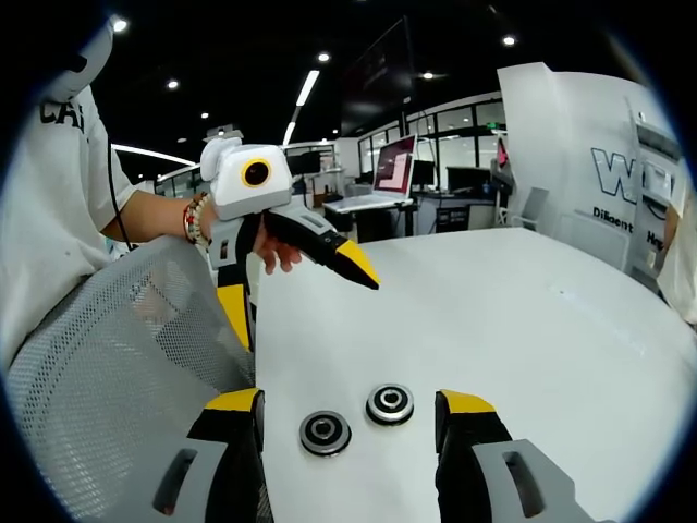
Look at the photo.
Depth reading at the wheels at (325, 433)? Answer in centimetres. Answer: 15.8
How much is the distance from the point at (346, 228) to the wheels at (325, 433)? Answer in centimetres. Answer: 345.1
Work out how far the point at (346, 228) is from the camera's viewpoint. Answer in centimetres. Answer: 348.0
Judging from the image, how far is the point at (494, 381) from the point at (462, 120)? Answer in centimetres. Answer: 407.9
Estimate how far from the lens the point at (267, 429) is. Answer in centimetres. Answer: 17.5
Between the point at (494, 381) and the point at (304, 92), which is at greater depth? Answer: point at (304, 92)
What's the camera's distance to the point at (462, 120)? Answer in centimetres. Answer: 274.4
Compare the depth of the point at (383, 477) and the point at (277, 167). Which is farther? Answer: point at (277, 167)
